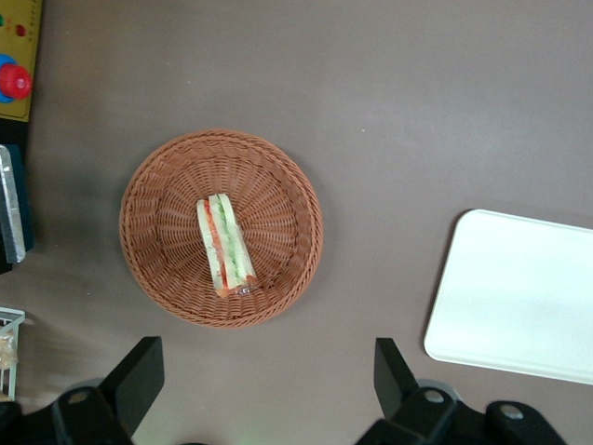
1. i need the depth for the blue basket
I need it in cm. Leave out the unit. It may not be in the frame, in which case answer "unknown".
unknown
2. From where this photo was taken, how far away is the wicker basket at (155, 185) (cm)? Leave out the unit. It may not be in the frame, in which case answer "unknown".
53.5
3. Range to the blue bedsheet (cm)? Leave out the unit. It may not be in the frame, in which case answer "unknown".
unknown
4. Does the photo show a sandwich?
Yes
